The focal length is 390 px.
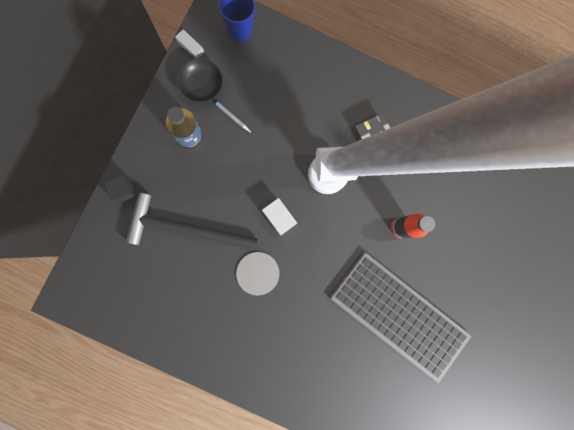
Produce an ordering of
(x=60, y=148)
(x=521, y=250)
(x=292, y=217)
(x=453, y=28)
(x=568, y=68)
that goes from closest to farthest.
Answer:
1. (x=568, y=68)
2. (x=292, y=217)
3. (x=521, y=250)
4. (x=60, y=148)
5. (x=453, y=28)

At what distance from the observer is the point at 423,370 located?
2.816ft

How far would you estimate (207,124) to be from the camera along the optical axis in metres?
0.891

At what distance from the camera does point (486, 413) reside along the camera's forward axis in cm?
87.2

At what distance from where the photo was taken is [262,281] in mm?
864

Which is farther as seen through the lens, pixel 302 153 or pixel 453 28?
pixel 453 28

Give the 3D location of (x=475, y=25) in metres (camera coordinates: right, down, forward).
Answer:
(0.807, -0.814, 1.682)

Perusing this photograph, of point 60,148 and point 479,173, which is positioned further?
point 60,148

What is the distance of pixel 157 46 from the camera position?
1429 mm

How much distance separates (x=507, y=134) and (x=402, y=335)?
737 millimetres

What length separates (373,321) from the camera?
0.858 m

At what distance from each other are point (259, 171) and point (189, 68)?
28.2 centimetres

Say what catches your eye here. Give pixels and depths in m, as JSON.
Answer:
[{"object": "bottle", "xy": [184, 127], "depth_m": 0.769}, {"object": "block", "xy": [189, 44], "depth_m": 0.882}, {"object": "pen", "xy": [232, 116], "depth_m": 0.887}]

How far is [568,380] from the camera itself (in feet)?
2.918

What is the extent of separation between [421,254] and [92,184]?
3.810 feet

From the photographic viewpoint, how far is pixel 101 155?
139.5 cm

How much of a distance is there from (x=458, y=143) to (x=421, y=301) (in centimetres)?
68.4

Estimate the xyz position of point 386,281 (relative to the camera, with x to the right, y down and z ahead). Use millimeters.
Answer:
(220, 148, 867)
